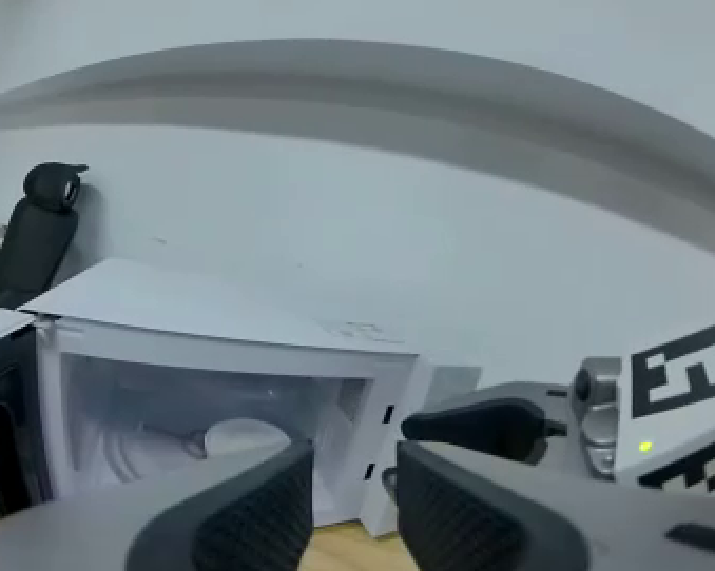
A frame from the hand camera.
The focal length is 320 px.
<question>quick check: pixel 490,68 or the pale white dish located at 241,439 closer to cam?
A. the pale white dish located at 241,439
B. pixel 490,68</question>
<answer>A</answer>
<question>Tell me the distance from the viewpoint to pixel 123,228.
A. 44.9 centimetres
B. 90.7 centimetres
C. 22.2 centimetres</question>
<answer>B</answer>
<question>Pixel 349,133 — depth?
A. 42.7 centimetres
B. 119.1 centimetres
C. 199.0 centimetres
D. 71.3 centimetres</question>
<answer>D</answer>
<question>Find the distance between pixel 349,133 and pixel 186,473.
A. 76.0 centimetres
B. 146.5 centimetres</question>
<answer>A</answer>
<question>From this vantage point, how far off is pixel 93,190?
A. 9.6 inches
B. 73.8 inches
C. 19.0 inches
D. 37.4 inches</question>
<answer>D</answer>
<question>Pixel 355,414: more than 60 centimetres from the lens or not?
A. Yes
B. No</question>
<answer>B</answer>
